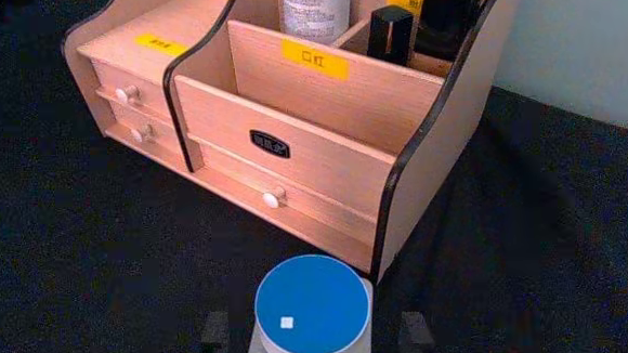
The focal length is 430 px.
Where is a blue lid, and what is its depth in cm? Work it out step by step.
Location: (313, 300)
Edges: (256, 306), (368, 306)
Apparent size = 368 - 256 = 112 px
True size ≈ 5.2 cm
Distance = focal length · true size / apparent size = 430 · 5.2 / 112 = 20.0 cm
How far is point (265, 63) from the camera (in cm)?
30.0
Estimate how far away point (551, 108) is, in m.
0.369
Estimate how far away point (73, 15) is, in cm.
57.2
